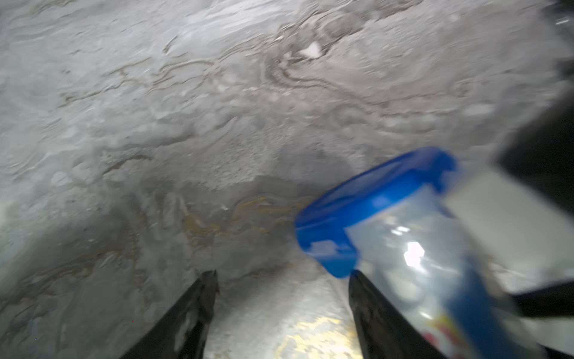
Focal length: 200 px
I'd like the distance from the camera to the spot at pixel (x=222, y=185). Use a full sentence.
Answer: The spot at pixel (x=222, y=185) lies at roughly 6.5 inches from the camera.
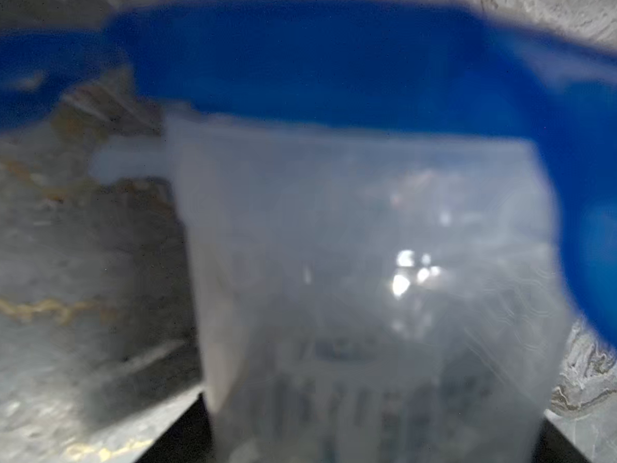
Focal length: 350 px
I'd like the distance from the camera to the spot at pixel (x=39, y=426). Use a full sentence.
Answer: The spot at pixel (x=39, y=426) lies at roughly 4.1 inches from the camera.
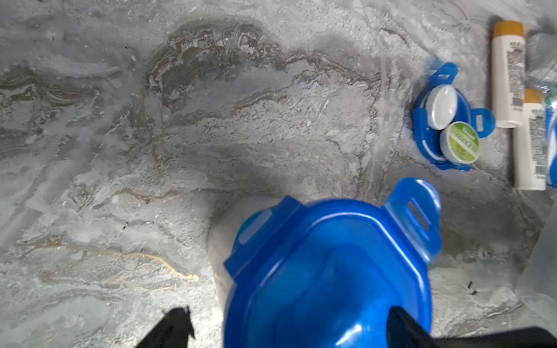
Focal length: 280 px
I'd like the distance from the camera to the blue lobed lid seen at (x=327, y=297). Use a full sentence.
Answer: The blue lobed lid seen at (x=327, y=297) lies at roughly 4.1 inches from the camera.
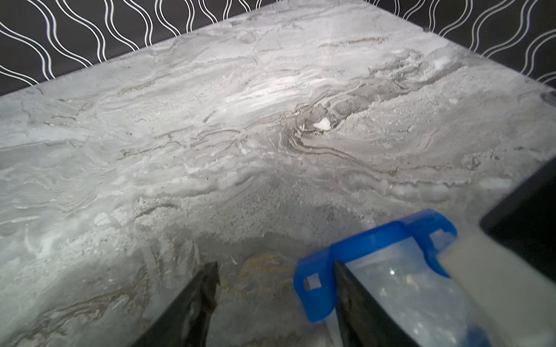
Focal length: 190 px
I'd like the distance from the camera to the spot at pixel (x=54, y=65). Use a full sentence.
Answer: The spot at pixel (x=54, y=65) lies at roughly 12.0 inches from the camera.
